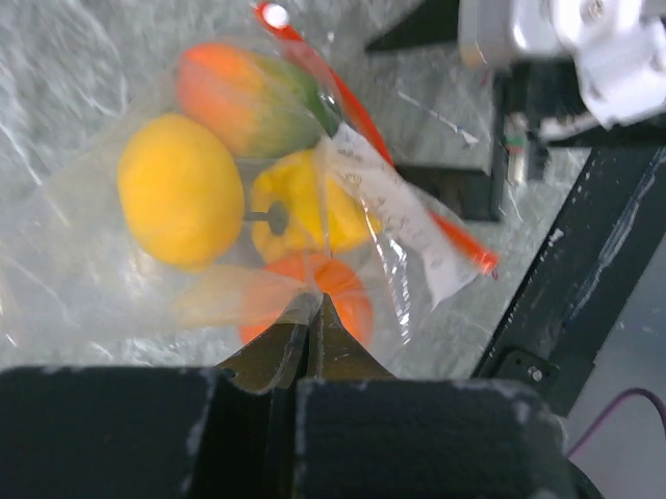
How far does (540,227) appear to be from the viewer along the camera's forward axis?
0.37 meters

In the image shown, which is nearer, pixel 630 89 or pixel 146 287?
pixel 630 89

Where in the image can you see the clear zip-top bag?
(343,198)

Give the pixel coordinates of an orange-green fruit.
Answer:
(245, 99)

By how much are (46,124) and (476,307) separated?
0.37m

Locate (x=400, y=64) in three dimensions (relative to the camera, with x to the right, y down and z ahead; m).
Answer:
(0.053, -0.144, 0.311)

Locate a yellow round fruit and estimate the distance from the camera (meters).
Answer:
(179, 189), 0.278 meters

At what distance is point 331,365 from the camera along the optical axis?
0.269 ft

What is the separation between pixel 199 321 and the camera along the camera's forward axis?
1.036 ft

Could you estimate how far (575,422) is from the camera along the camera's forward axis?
1.419 ft

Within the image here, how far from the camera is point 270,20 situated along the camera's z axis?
0.28 metres

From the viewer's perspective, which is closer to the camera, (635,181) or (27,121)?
(27,121)

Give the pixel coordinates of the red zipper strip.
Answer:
(464, 241)

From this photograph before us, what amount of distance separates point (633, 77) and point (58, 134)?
0.31 m

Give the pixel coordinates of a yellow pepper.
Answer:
(302, 213)

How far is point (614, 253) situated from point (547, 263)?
0.07 meters

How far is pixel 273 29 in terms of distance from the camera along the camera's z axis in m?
0.28

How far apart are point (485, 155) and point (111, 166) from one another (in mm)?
291

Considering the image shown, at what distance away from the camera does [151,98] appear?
0.896 feet

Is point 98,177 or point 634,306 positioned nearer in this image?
point 98,177

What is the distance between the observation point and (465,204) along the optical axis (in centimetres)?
18.0

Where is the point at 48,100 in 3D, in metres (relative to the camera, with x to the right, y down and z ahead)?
(-0.185, -0.099, 0.263)
